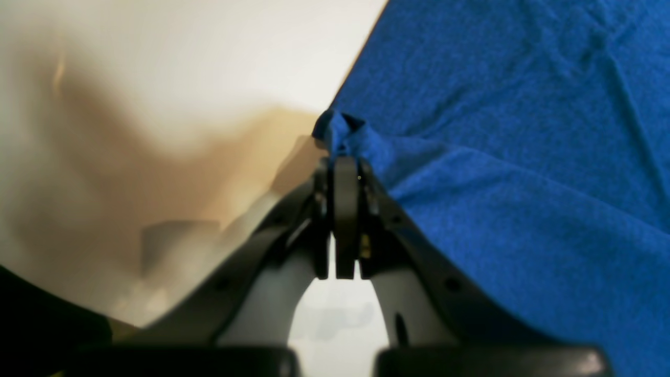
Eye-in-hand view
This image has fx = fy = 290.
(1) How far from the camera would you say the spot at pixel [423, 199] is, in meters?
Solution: 0.161 meters
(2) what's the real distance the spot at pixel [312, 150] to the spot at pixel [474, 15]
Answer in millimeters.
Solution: 138 millimeters
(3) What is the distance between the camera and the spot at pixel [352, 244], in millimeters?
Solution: 102 millimeters
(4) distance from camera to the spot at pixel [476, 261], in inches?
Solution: 6.6 inches
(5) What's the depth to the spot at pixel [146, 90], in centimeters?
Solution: 18.7 centimeters
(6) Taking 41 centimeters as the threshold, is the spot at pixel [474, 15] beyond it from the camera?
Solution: No
